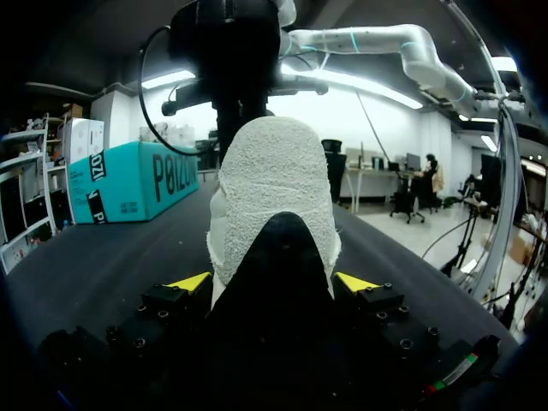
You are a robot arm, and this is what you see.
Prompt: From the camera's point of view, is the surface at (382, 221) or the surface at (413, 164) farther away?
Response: The surface at (413, 164).

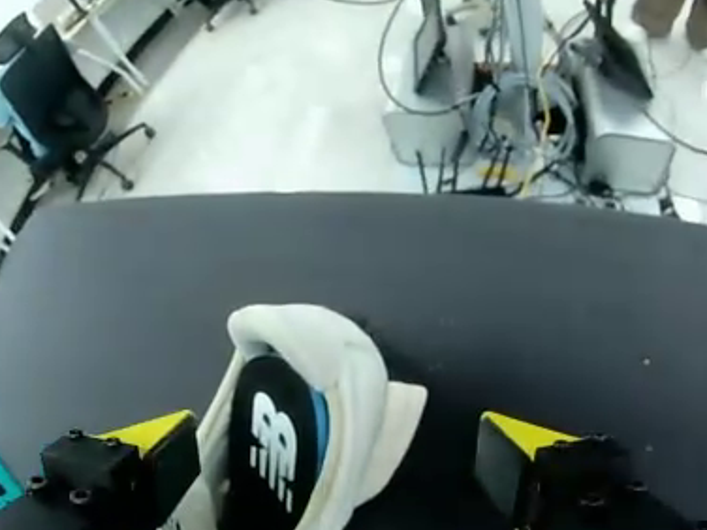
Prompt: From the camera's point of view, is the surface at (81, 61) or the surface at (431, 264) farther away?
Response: The surface at (81, 61).

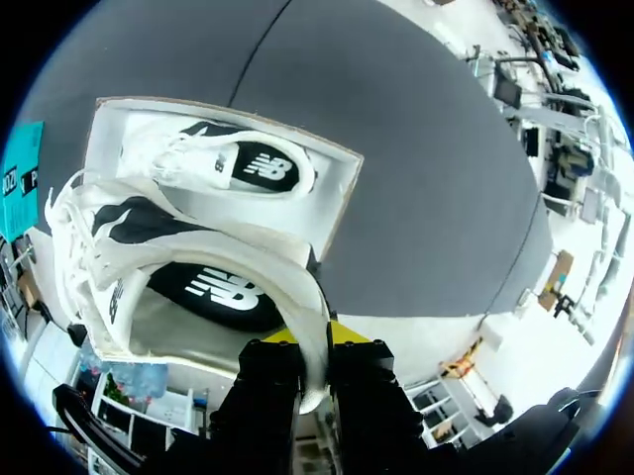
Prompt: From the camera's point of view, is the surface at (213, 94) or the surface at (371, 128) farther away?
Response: The surface at (371, 128).

